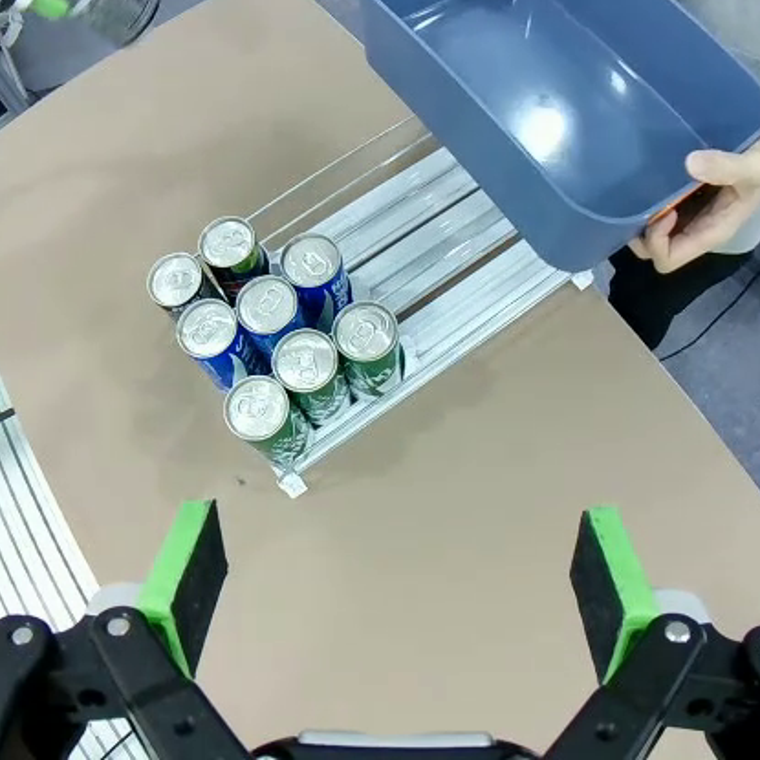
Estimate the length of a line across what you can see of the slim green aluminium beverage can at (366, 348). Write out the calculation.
Actual size: about 4.4 cm
Edges: (344, 356), (398, 338)
Apparent size = sqrt((398 - 344)^2 + (356 - 338)^2) = 57 px
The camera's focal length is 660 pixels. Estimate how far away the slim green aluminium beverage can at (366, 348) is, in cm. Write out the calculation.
Depth = focal length * actual size / apparent size = 660 * 4.4 / 57 = 50.9 cm
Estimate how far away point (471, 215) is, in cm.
70.2
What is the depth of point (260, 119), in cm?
77.1
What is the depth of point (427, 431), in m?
0.629
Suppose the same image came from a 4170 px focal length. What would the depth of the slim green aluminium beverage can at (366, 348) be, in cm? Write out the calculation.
Depth = focal length * actual size / apparent size = 4170 * 4.4 / 57 = 321.9 cm
